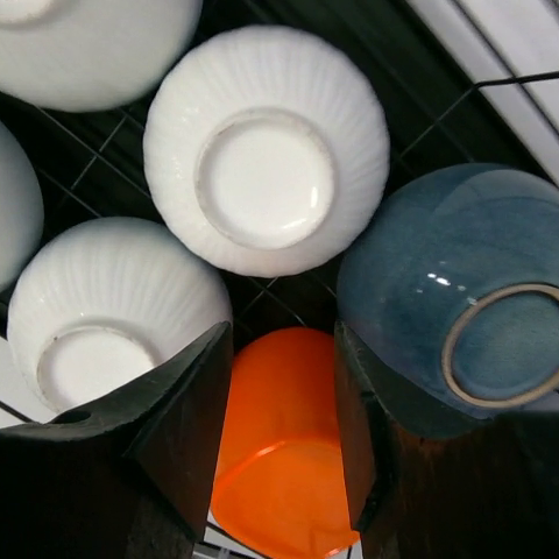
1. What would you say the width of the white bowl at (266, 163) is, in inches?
3.9 inches.
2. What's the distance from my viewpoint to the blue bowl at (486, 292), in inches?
7.5 inches.
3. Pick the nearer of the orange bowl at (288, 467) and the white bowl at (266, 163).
The white bowl.
